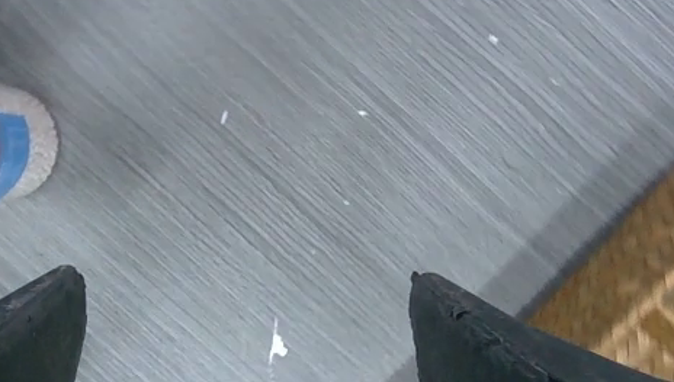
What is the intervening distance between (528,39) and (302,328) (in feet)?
0.598

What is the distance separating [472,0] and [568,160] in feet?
0.302

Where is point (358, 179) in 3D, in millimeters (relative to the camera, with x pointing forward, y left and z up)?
(322, -10, 6)

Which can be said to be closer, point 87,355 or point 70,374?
point 70,374

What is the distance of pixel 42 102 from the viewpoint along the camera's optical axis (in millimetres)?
310

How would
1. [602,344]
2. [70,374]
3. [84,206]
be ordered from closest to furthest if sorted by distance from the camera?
[70,374], [602,344], [84,206]

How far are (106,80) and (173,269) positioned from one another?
0.103 m

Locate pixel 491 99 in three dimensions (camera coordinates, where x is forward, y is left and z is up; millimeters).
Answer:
(325, -75, 45)

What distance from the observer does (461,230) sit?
32.7cm

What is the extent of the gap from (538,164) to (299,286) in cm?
13.4

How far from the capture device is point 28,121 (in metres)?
0.275

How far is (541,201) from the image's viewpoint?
1.079 ft

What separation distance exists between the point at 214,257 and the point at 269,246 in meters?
0.029

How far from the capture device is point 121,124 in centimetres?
31.3

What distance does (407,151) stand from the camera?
1.060 feet

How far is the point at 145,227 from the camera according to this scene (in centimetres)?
31.6

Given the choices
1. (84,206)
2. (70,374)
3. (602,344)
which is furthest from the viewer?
(84,206)

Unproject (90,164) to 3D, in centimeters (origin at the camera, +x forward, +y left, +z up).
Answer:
(31.3, 12.8, 1.4)

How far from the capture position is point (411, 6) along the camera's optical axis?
32.0 centimetres

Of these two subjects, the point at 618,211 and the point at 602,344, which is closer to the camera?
the point at 602,344

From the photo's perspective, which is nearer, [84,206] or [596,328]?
[596,328]

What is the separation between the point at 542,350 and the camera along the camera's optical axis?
10.1cm

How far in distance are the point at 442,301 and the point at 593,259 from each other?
0.707 feet
